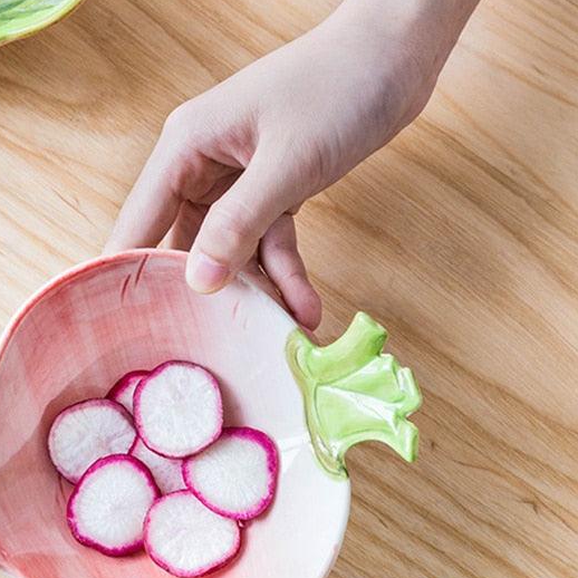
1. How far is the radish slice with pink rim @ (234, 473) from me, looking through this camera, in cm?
68.2cm
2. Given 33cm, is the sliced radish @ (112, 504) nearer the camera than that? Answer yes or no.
no
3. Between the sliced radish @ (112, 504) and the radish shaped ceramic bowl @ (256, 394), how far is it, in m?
0.072m
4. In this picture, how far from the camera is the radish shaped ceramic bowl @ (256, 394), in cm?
69.3cm
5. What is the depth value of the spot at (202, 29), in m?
0.732m
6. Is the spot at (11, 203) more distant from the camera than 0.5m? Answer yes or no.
yes
